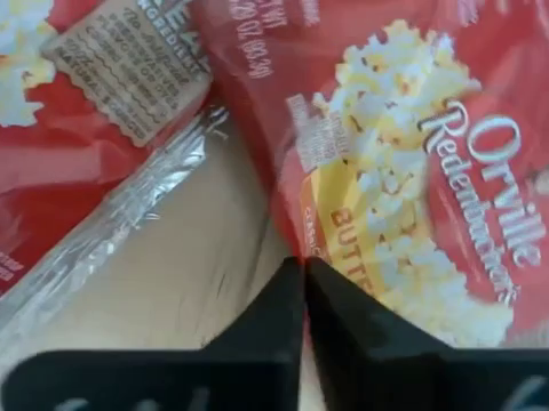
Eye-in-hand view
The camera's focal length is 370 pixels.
camera proximity the spot at pixel 423,225 vs the spot at pixel 437,380: The spot at pixel 437,380
est. distance the spot at pixel 321,230 to the spot at pixel 437,380: 7.2cm
estimated 3D distance, the spot at pixel 418,223 to the spot at pixel 343,147: 3.5cm
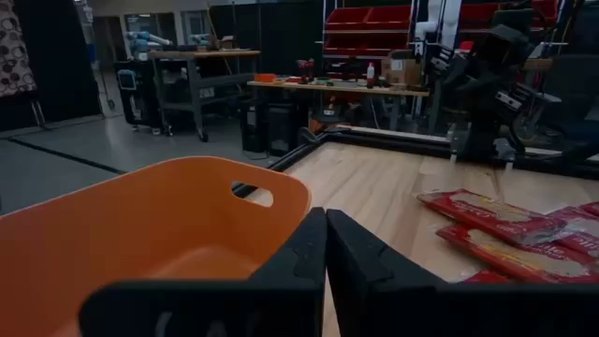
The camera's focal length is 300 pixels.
camera proximity the spot at pixel 495,250 vs the spot at pixel 342,84: The spot at pixel 495,250
est. distance the spot at pixel 226,201 to the spot at pixel 342,84: 259.6cm
estimated 3D distance, the spot at pixel 495,250 to the spot at pixel 413,166: 31.0cm
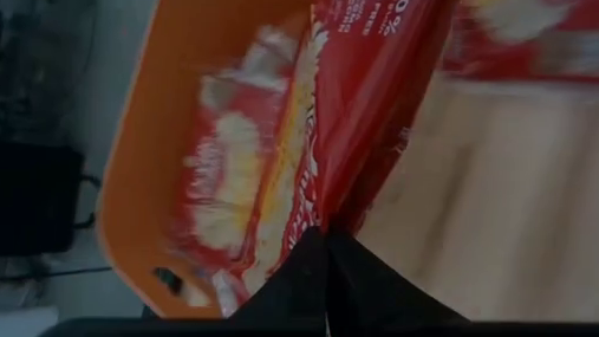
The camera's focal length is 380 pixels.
camera proximity the spot at pixel 118,183 vs the spot at pixel 17,130: The spot at pixel 118,183
est. distance the spot at pixel 529,10 to the spot at pixel 17,130: 260.3cm
estimated 3D distance, the spot at pixel 430,177 to the spot at pixel 41,26: 285.4cm
